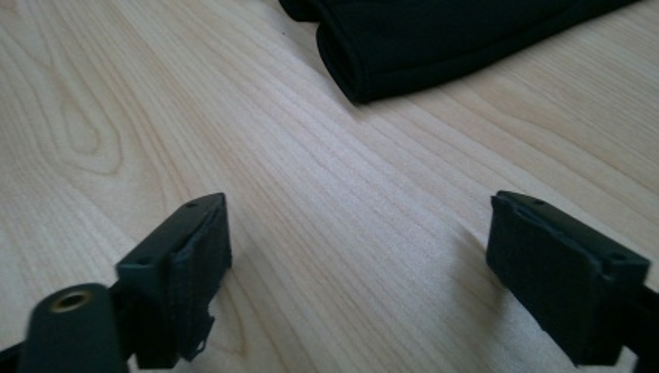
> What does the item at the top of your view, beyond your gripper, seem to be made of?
Soft fabric
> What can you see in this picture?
My two dark gripper fingers are open in the foreground, with a piece of black fabric at the top of the view.
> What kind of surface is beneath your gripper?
It is a light surface with a wood-grain pattern.
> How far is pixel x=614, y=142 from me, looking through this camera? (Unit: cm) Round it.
12
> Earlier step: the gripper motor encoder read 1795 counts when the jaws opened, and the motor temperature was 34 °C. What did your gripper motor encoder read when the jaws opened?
It read 1795 counts.
